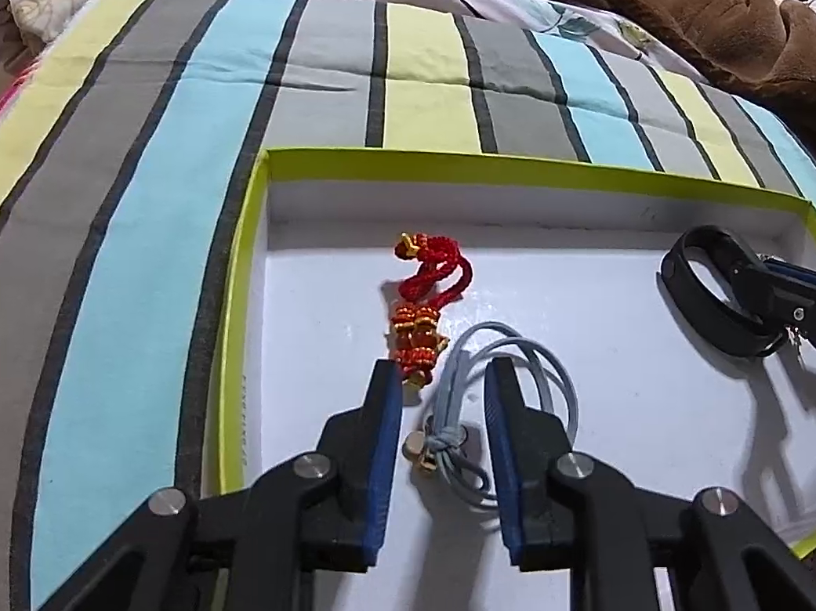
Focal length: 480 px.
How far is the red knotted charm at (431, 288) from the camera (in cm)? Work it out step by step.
True size ≈ 4.5 cm
Edge pixels: (426, 384), (434, 236)
Apparent size = √((434 − 426)² + (384 − 236)²) = 148 px
Distance from the camera = focal length × true size ÷ apparent size = 480 × 4.5 ÷ 148 = 14.6 cm
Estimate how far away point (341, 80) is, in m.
0.223
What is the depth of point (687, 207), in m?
0.197
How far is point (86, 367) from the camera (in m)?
0.114
